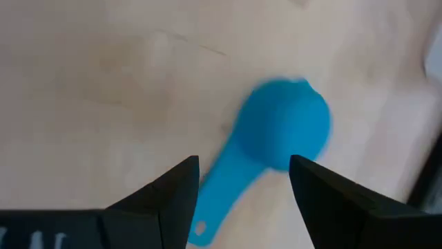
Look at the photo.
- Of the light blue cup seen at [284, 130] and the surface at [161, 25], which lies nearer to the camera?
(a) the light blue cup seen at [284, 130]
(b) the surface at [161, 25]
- b
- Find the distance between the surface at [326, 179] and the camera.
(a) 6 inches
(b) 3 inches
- b
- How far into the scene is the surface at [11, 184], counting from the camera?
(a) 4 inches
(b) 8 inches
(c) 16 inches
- a
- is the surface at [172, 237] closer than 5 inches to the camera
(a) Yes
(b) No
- a
